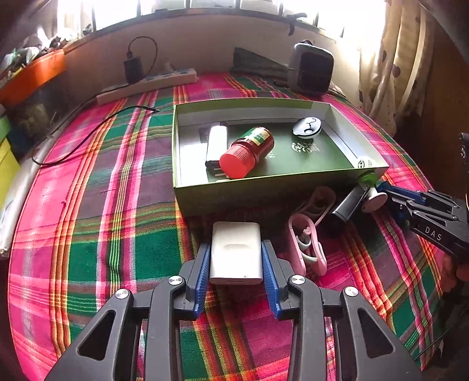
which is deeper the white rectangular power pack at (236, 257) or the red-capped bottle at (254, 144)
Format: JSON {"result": "red-capped bottle"}
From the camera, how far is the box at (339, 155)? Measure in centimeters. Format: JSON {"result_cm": 21.0}
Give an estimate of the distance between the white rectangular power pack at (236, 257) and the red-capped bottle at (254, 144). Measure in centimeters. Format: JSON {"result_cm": 9.8}
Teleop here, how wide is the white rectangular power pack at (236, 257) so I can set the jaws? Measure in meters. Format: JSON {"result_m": 0.031}
